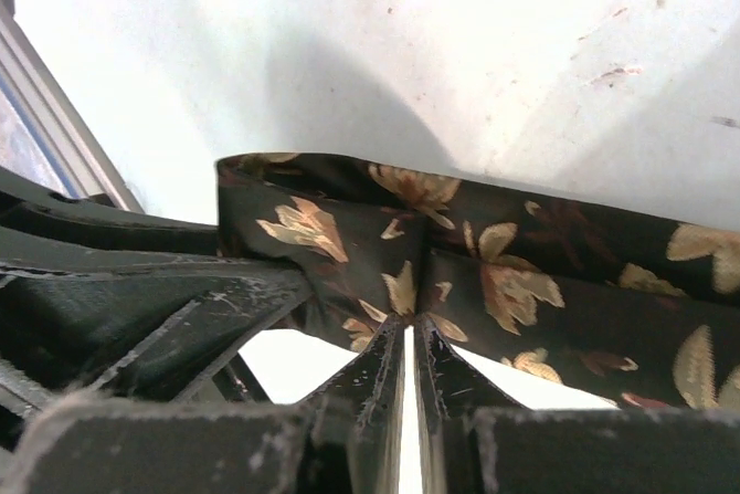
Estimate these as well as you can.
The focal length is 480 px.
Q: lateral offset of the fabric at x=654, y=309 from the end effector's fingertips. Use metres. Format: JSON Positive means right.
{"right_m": 0.061}
